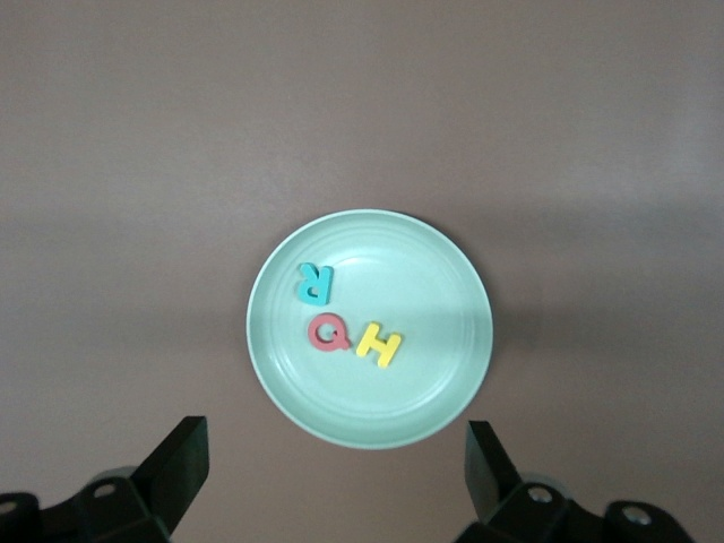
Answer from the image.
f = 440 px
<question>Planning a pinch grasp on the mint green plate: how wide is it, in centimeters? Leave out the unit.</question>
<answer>19.8</answer>
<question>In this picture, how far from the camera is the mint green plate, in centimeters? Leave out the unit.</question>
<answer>36.4</answer>
